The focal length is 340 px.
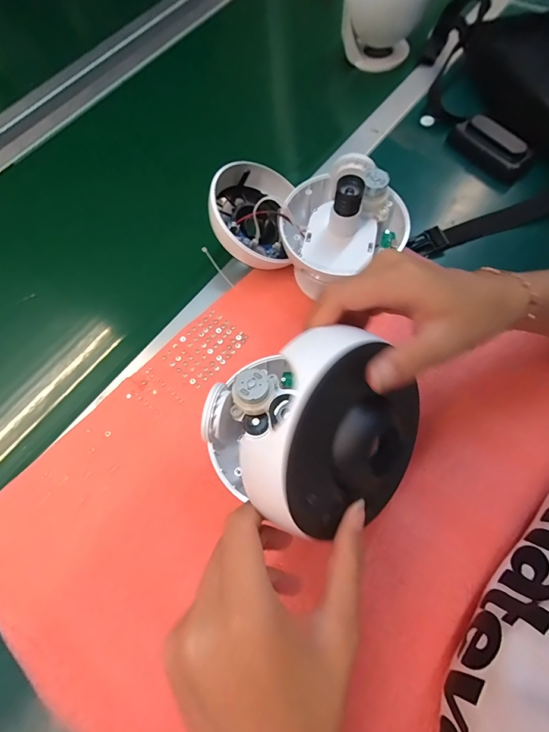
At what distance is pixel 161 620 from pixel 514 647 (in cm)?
24.9

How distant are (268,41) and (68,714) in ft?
4.32

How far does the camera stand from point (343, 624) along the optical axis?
14.7 centimetres

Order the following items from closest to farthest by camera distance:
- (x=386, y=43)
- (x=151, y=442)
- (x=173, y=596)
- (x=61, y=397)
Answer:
1. (x=173, y=596)
2. (x=151, y=442)
3. (x=61, y=397)
4. (x=386, y=43)

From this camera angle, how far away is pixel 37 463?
330 mm

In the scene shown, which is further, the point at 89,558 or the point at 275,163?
the point at 275,163

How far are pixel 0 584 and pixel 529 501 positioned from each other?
458mm

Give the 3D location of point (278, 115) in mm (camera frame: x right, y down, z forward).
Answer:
(14, -793, 1067)

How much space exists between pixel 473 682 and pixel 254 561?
156mm

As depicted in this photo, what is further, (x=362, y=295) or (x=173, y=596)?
(x=173, y=596)

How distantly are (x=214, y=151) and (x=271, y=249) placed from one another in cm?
112.1

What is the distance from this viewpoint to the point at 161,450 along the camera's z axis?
333mm

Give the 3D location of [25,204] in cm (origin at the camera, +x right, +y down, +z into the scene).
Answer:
(-93.6, -60.7, 126.9)

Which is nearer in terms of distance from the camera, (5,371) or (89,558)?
(89,558)

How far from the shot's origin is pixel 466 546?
10.89 inches

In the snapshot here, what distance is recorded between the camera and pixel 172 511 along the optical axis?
1.040 feet

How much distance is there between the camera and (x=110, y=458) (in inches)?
13.02

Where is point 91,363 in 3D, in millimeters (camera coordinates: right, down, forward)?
(-209, -3, 385)

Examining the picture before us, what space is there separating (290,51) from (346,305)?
107.7 cm

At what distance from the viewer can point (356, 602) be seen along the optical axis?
0.501ft

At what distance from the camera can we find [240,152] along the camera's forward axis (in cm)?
121.4

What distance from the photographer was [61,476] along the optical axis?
32.5cm

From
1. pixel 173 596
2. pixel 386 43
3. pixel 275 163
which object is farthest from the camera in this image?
pixel 275 163
